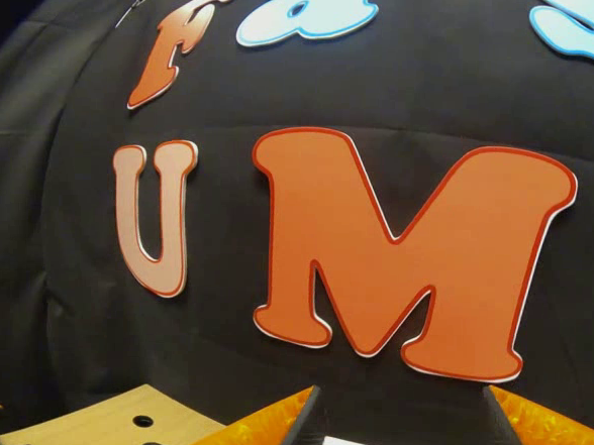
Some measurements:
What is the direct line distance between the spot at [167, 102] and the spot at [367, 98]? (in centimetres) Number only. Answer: 36.9
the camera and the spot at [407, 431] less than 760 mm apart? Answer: Yes
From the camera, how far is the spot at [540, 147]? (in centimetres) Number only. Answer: 23.5
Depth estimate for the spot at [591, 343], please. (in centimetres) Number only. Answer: 22.1
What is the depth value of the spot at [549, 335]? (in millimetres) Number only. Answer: 247
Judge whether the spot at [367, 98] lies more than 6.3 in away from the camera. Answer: Yes
